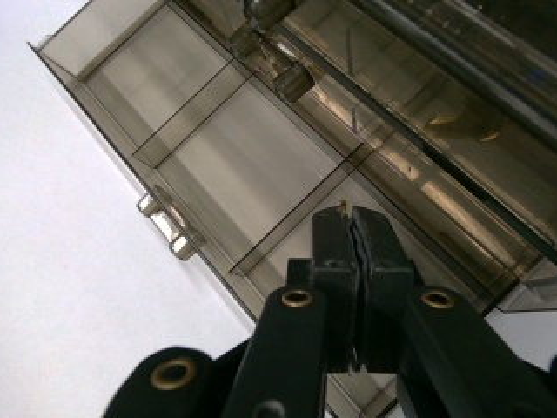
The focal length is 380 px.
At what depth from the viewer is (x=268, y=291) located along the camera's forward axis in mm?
160

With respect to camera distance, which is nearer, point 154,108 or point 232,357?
point 232,357

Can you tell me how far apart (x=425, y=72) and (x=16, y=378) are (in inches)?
8.28

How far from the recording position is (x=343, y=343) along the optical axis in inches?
3.07

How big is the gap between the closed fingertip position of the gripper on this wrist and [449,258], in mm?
62

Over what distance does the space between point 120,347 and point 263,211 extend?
0.285 ft

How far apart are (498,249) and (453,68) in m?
0.105

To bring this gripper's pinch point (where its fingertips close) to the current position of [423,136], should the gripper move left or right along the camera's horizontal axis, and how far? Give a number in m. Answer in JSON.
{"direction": "right", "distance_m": 0.018}

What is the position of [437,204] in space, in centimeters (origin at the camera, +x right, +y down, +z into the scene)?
(6.6, -0.2, 15.1)

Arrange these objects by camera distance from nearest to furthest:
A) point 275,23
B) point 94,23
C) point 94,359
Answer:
1. point 275,23
2. point 94,359
3. point 94,23

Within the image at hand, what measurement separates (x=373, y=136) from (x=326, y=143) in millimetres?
53

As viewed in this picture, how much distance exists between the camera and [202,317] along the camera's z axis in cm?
16.6

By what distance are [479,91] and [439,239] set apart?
100 millimetres

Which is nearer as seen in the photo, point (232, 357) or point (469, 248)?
point (232, 357)

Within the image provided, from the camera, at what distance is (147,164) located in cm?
18.4

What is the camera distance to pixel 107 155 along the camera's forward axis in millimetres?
200

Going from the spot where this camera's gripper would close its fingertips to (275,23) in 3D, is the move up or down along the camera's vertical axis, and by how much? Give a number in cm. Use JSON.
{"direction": "up", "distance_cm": 5.4}

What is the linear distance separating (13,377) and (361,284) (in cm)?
18.2

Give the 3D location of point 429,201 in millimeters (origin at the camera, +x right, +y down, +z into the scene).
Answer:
(63, -3, 153)

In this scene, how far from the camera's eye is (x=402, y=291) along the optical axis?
7.4cm

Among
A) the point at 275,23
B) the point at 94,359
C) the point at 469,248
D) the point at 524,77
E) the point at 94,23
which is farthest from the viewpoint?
the point at 94,23

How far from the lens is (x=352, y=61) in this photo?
0.091 meters

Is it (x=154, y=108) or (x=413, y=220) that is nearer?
(x=413, y=220)

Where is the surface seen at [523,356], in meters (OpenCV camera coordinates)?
(0.090, 0.054, 0.132)

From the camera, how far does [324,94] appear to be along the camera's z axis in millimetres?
126

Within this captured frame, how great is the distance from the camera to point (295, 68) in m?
0.120

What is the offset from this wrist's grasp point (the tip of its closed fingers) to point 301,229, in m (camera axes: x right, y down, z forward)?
(-0.007, 0.000, 0.052)
